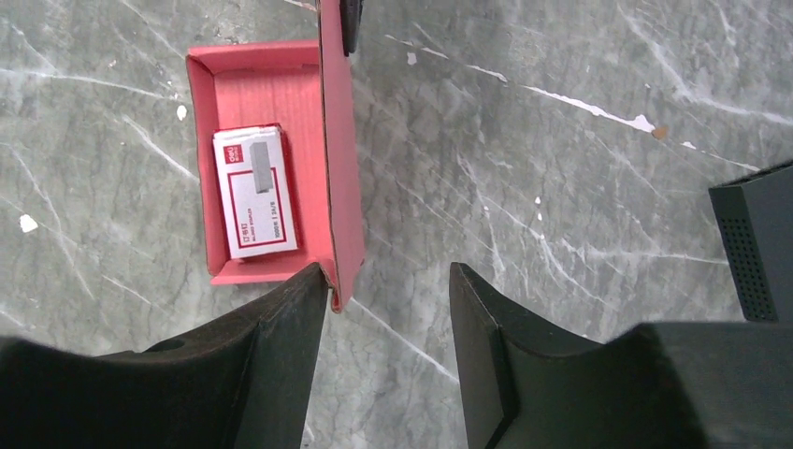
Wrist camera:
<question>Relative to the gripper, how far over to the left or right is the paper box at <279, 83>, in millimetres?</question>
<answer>About 70 mm left, I think.</answer>
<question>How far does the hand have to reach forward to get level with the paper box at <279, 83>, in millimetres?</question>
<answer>138 mm.</answer>
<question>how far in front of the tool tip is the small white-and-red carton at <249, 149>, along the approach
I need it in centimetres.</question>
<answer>The small white-and-red carton at <249, 149> is 9.5 cm ahead.</answer>
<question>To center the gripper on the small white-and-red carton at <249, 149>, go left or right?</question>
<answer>From what I can see, left.</answer>
